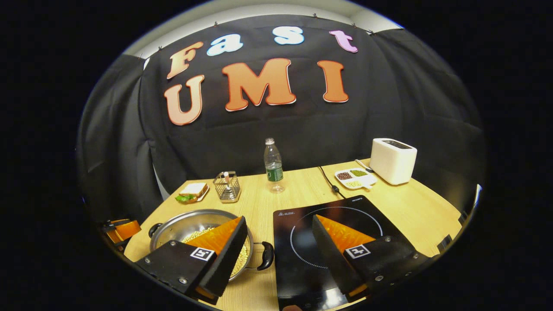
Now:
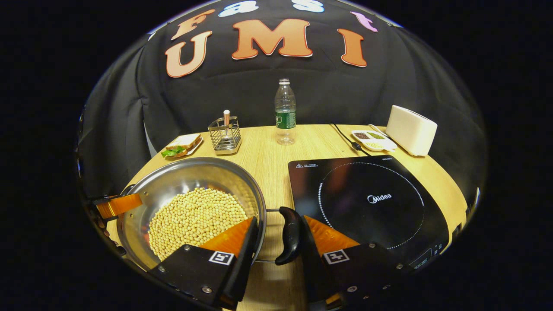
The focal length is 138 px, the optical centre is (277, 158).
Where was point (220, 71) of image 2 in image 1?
[217, 123]
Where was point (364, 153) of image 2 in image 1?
[340, 196]
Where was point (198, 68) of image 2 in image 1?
[197, 118]
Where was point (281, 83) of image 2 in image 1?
[267, 143]
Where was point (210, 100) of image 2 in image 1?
[211, 149]
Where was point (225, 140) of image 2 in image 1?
[227, 190]
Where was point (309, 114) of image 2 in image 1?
[300, 158]
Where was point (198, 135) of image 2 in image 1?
[205, 184]
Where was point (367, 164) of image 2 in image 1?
[337, 208]
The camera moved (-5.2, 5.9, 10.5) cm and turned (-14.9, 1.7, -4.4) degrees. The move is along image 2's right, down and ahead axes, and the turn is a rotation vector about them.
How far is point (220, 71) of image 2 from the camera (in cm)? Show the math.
Same point in image 1: (217, 123)
Lens distortion: too large to triangulate
Depth ≈ 48.6 cm
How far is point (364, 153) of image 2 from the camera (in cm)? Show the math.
Same point in image 1: (340, 196)
Lens distortion: too large to triangulate
Depth ≈ 37.0 cm
